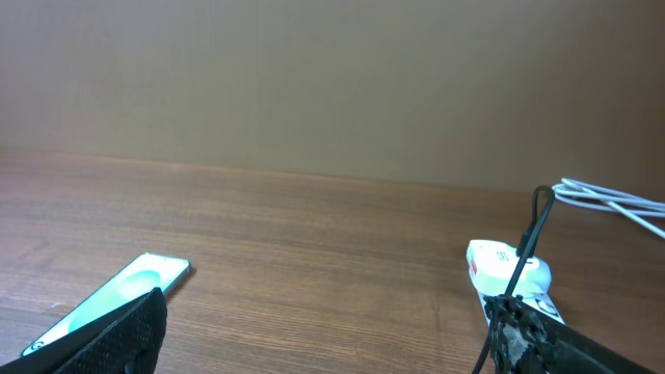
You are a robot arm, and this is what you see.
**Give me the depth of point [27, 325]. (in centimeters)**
30.9 centimeters

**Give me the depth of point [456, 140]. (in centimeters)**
59.8 centimeters

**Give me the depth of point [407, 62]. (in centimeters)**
55.2 centimeters

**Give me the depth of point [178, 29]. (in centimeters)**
57.6 centimeters

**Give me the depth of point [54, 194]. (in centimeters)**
53.9 centimeters

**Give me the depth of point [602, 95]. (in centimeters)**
53.7 centimeters

